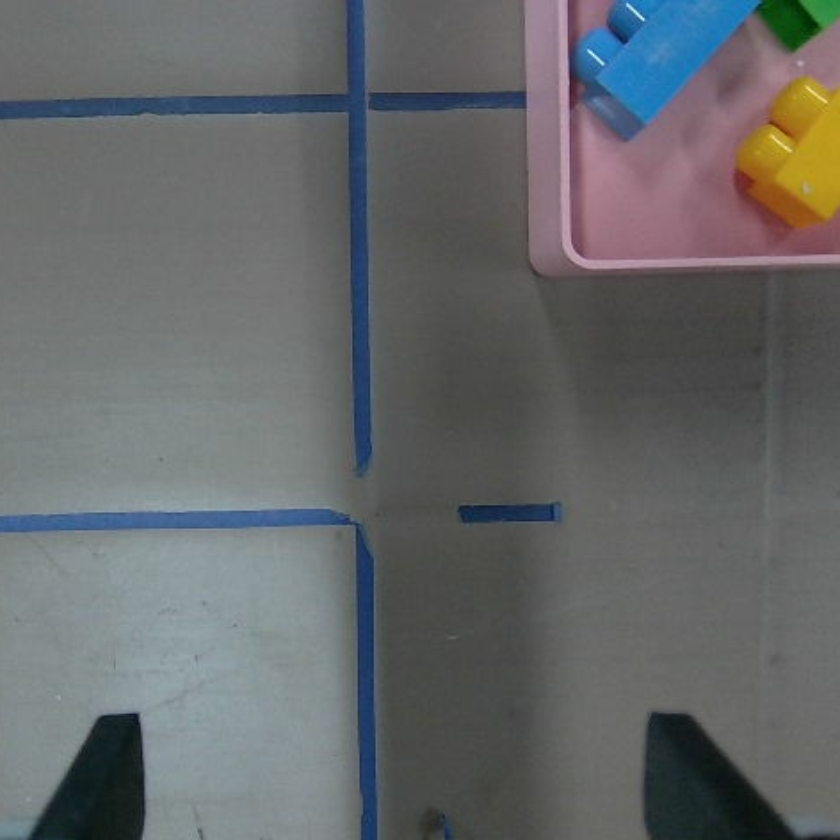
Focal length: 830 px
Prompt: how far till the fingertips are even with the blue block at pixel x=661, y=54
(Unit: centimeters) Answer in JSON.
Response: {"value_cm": 30.4}

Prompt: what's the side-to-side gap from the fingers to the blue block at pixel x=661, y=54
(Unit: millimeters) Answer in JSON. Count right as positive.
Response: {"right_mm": 157}

